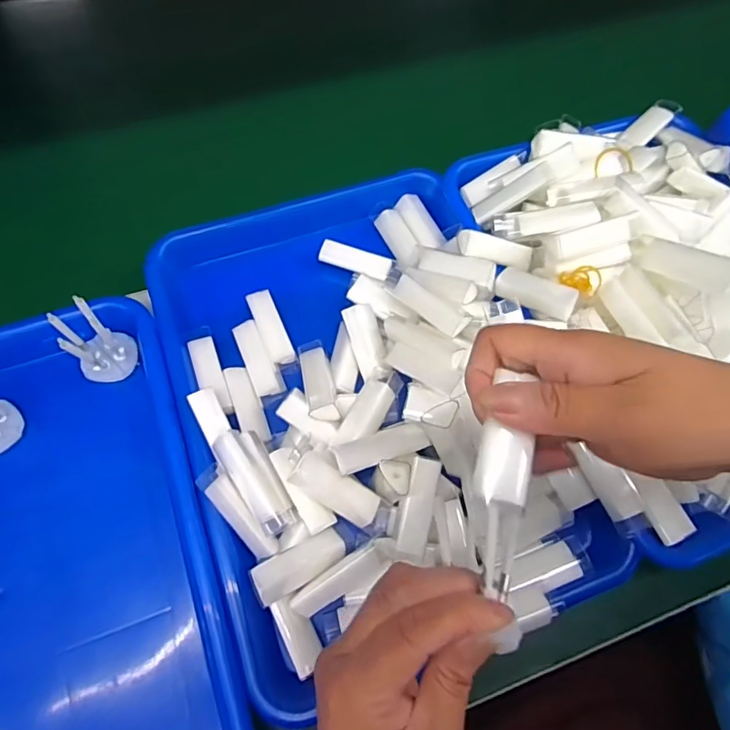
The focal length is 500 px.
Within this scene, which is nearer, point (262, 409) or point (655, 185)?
point (262, 409)

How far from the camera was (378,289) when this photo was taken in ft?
1.197

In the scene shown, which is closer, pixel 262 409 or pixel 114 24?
pixel 262 409

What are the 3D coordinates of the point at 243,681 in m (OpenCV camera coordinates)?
(-0.066, 0.171, 0.275)

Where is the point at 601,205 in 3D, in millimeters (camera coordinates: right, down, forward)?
(169, -115, 355)

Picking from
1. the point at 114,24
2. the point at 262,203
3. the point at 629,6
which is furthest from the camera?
the point at 629,6

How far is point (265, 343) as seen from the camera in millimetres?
360

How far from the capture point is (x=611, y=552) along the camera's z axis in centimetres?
30.9

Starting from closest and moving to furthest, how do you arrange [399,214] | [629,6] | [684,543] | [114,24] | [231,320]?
[684,543] → [231,320] → [399,214] → [114,24] → [629,6]

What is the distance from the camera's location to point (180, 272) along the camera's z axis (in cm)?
37.2

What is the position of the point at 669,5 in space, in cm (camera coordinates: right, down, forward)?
(107.9, -127.8, 173.8)

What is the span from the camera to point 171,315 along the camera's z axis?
0.358m

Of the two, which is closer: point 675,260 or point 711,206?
point 675,260

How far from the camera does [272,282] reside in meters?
0.390

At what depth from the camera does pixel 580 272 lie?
0.329 meters

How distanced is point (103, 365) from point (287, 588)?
194 mm

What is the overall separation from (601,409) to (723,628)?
23.9cm

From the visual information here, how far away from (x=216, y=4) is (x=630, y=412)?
0.729 m

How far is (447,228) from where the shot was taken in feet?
1.323

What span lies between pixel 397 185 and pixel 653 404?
29.4cm

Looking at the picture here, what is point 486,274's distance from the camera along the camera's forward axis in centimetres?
34.6

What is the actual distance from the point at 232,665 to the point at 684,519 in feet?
0.901

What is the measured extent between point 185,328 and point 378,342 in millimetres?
138
